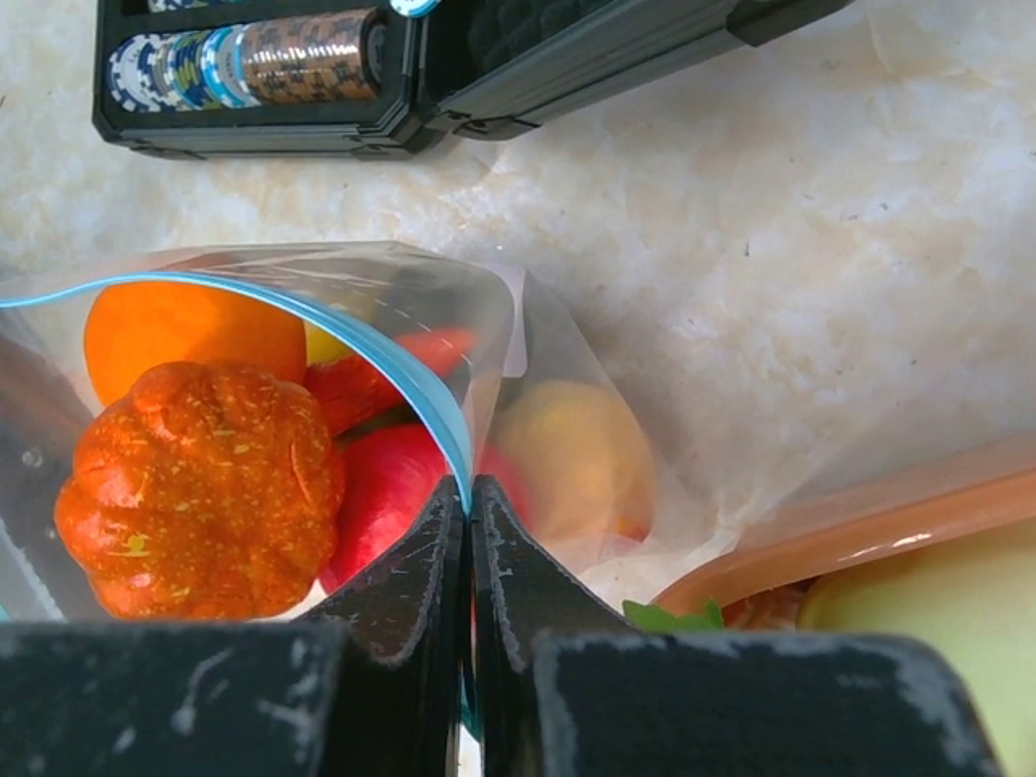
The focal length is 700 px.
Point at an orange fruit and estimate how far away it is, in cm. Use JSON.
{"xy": [157, 322], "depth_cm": 20.8}
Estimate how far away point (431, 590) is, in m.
0.09
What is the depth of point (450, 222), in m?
0.37
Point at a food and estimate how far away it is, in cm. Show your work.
Pixel: (199, 497)
Endpoints: (64, 488), (342, 493)
Apparent size = sqrt((342 - 64)^2 + (493 - 488)^2) = 278 px
Real size ≈ 7.2 cm
Distance = focal length * real size / apparent size = 700 * 7.2 / 278 = 18.1 cm
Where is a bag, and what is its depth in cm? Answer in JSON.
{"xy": [33, 397], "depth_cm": 19.2}
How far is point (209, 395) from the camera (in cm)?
19.2
